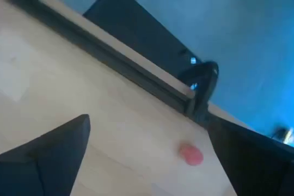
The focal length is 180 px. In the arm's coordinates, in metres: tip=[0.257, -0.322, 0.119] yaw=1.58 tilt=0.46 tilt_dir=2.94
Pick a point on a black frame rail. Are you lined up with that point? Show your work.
Black frame rail: at (123, 63)
Where the gripper would land: (132, 121)
Offset right in the picture ~ -0.012 m
Offset up in the picture ~ 0.071 m
Picture right, in the arm's axes = (cos(yaw), sin(yaw)) = (cos(1.58), sin(1.58)) = (-0.009, 1.000)
Picture up, in the arm's axes = (-sin(yaw), cos(yaw)) = (-1.000, -0.009)
Move = offset right * picture right + offset up * picture up = -0.012 * (-0.009, 1.000) + 0.071 * (-1.000, -0.009) = (-0.071, -0.013) m
Target = tip + move = (0.257, -0.322) + (-0.071, -0.013) = (0.186, -0.335) m
Distance to move = sqrt((-0.071)**2 + (-0.013)**2) = 0.072 m
Lined up (within 0.02 m)? 0.072 >= 0.02, so no
